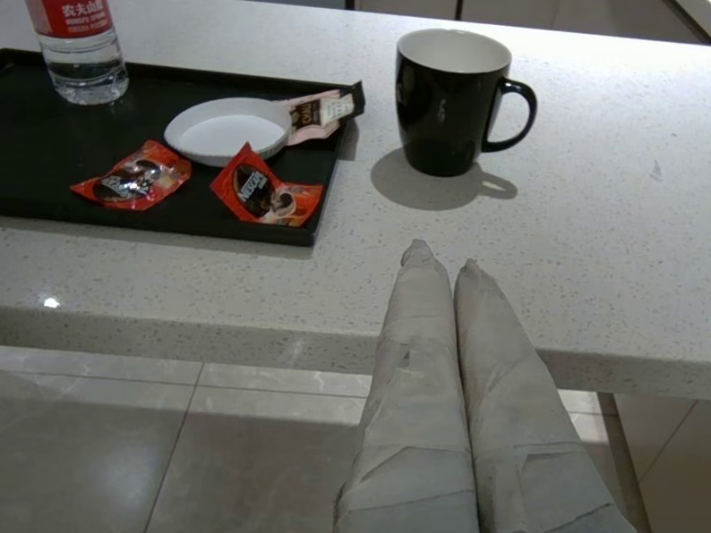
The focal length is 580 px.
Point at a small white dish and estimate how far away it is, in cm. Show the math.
Pixel: (209, 131)
Edge pixels: (168, 143), (290, 119)
Apparent span = √((290 − 168)² + (143 − 119)²) = 124 px
Actual span ≈ 9.7 cm
Distance from the camera = focal length × actual span ÷ apparent span = 580 × 9.7 ÷ 124 = 45.4 cm
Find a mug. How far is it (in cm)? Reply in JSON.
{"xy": [468, 81], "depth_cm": 39.7}
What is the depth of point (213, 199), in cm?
40.0
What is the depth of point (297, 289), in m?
0.357
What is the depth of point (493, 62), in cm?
43.1
